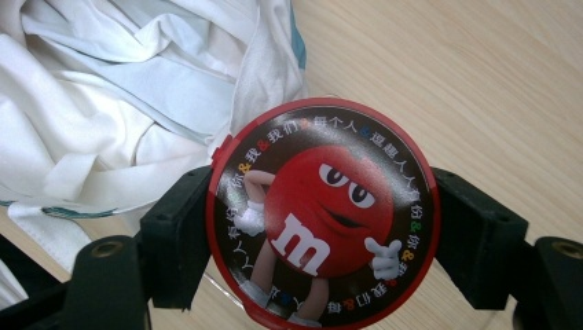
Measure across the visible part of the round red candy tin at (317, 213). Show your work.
Actual span ≈ 5.9 cm
Opposite edges: (206, 213), (439, 213)
Span in pixels = 439 − 206 = 233 px
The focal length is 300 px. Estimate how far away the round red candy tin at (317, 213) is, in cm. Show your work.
Depth = focal length × actual span ÷ span in pixels = 300 × 5.9 ÷ 233 = 7.6 cm
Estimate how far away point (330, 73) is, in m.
0.298
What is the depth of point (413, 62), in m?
0.303
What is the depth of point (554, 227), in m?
0.290
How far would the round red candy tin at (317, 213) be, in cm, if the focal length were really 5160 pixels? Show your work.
Depth = focal length × actual span ÷ span in pixels = 5160 × 5.9 ÷ 233 = 130.7 cm
